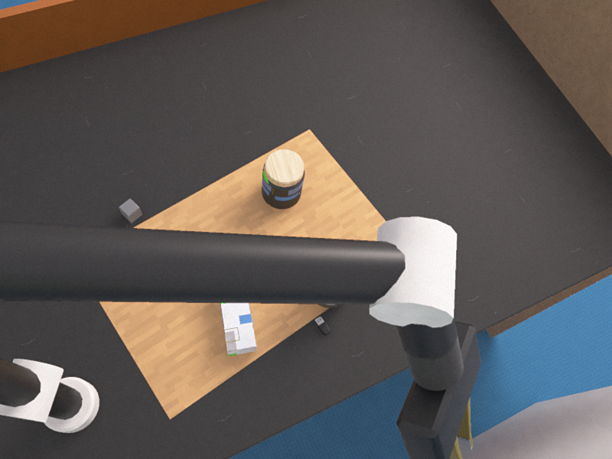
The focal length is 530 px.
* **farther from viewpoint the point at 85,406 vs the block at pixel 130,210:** block at pixel 130,210
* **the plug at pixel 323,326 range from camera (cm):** 88.8
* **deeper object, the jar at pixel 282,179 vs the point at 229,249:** jar at pixel 282,179
